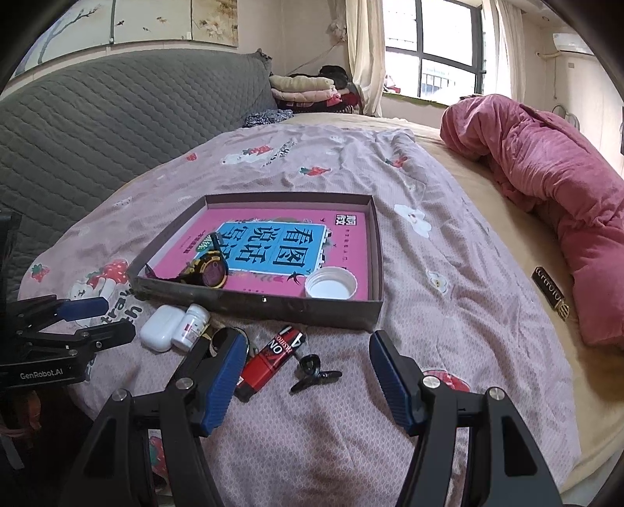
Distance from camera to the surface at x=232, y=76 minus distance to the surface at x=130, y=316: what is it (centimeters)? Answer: Roughly 80.0 centimeters
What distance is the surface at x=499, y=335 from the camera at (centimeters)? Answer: Roughly 18.3 centimeters
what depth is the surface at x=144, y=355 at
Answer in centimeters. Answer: Roughly 19.5 centimeters
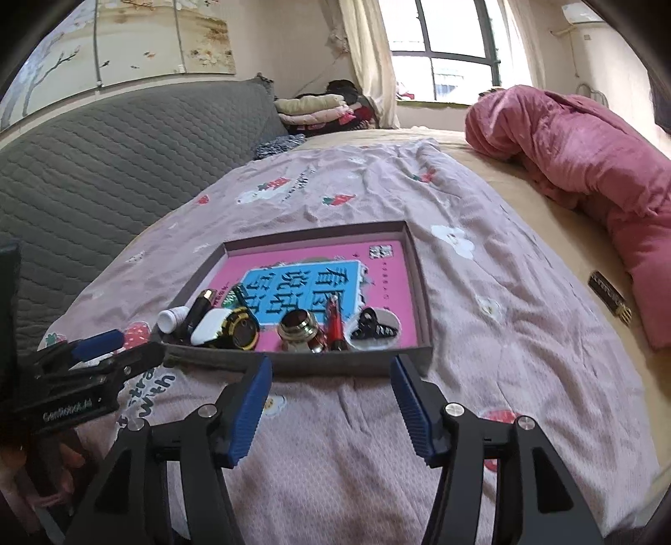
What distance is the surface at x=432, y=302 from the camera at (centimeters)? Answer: Roughly 25.3 centimeters
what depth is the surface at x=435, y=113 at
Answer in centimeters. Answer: Roughly 212.6 centimeters
